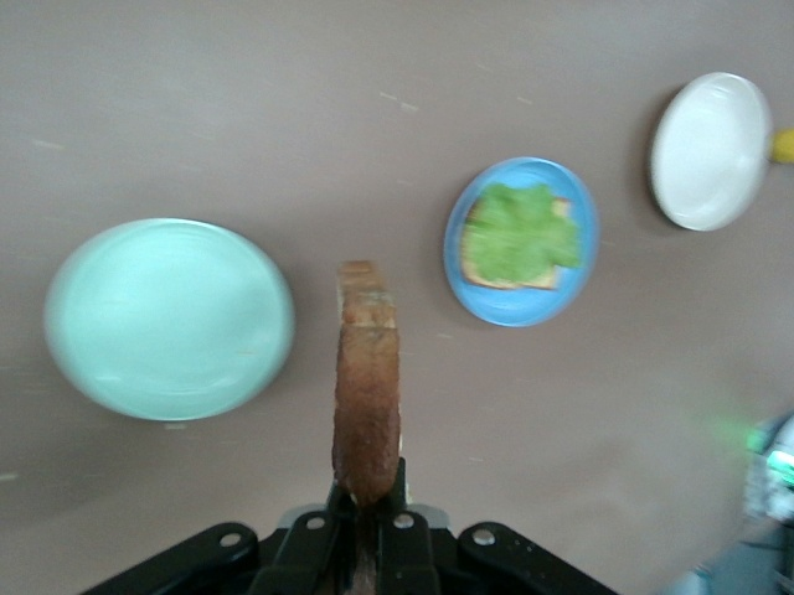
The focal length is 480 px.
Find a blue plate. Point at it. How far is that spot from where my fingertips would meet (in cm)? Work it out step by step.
Where the fingertips would meet: pixel (370, 484), depth ≈ 16.4 cm
Blue plate: pixel (525, 306), depth ≈ 60.3 cm
Forward = object depth - fingertip depth = 60.3 - 16.4 = 43.9 cm
Right of the fingertips ≈ 16.6 cm
Down from the fingertips ≈ -5.7 cm
Distance = sqrt(forward^2 + right^2 + down^2) = sqrt(43.9^2 + 16.6^2 + (-5.7)^2) = 47.3 cm
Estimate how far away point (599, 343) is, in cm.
67.5
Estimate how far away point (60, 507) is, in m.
0.48
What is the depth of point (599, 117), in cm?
58.1
